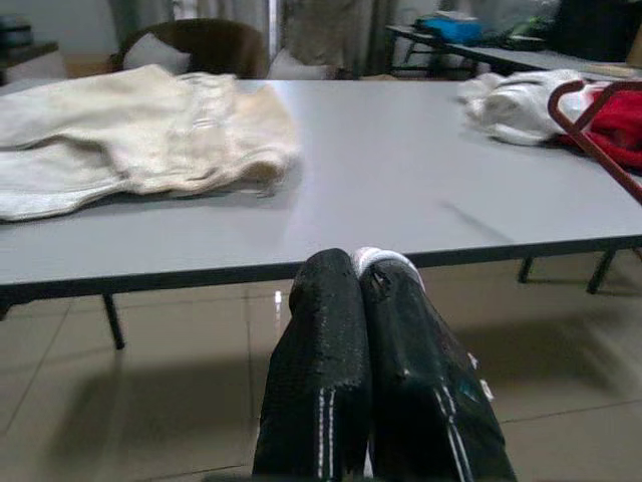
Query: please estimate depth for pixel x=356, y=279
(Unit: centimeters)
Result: Around 8.6 cm.
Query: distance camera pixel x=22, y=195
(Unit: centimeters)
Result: Around 34.1 cm.
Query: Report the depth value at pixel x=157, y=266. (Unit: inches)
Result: Around 11.5 in.
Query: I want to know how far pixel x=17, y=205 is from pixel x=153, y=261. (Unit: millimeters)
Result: Around 136 mm.
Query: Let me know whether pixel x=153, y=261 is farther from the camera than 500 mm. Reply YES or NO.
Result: NO.
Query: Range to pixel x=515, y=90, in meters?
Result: Around 0.585 m.
